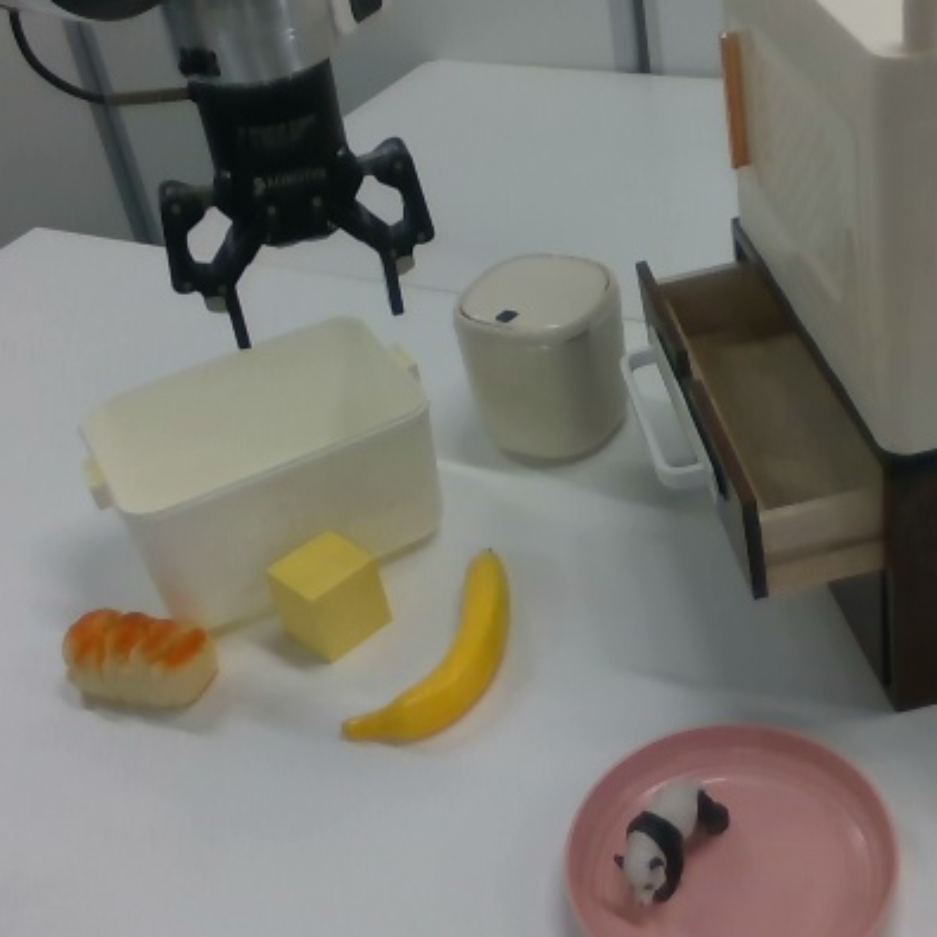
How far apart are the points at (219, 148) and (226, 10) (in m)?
0.084
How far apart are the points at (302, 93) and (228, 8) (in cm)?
6.1
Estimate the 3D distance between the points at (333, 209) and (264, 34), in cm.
11.7
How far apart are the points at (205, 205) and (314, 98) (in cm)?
9.4
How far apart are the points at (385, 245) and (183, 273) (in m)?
0.115
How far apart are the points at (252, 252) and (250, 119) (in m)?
0.087
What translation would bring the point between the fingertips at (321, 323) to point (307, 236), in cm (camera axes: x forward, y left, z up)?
-4.4, 0.0, 4.8
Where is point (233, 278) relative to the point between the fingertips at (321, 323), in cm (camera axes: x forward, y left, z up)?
-4.5, 4.2, 2.4
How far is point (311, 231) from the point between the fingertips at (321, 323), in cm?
6.7
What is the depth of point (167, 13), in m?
0.733
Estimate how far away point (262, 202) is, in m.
0.803
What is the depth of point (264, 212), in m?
0.801
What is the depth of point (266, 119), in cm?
75.8
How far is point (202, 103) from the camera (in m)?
0.766
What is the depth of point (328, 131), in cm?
78.2
